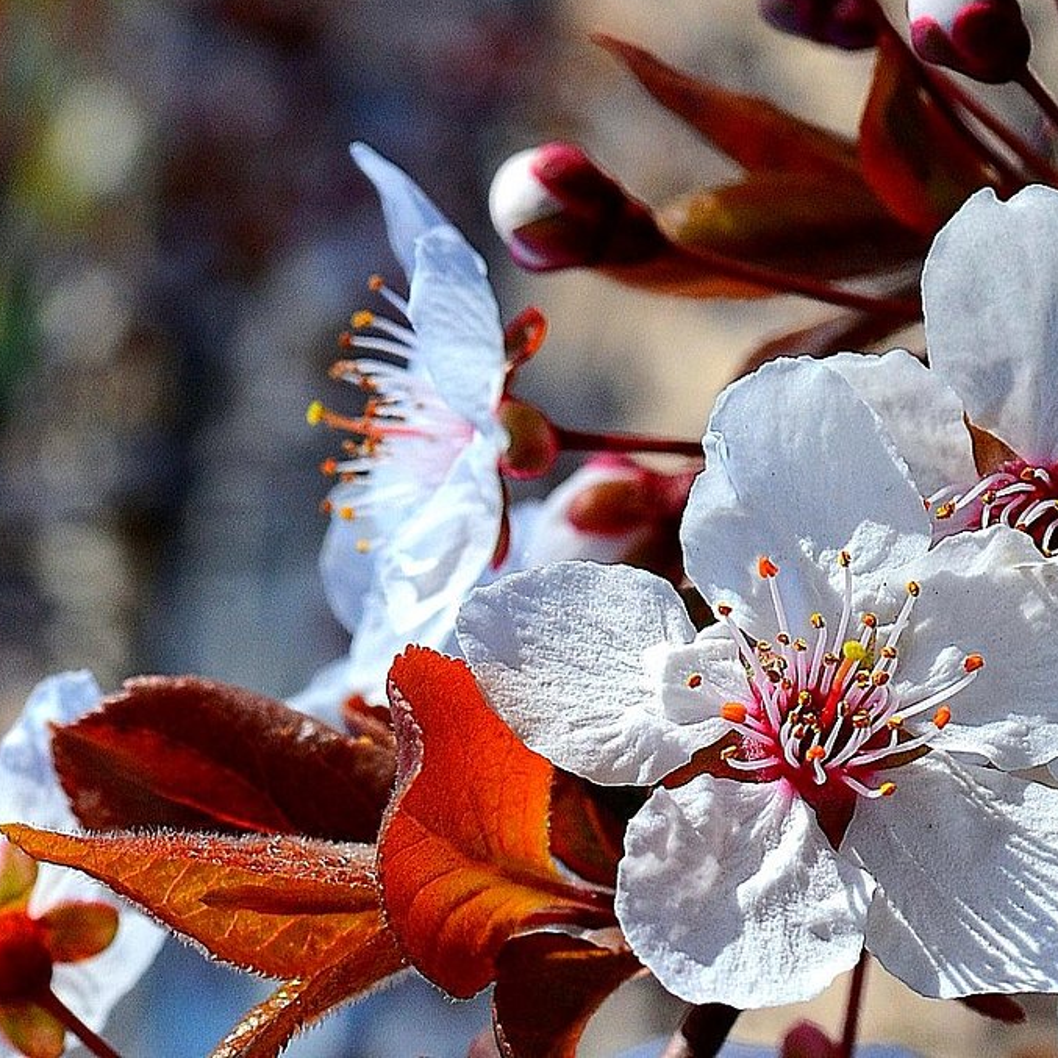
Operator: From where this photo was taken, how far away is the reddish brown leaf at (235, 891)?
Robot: 9.0 centimeters.
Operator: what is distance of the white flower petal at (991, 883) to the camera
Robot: 8.4 centimeters.
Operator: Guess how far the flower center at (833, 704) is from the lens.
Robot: 8.8 centimeters.
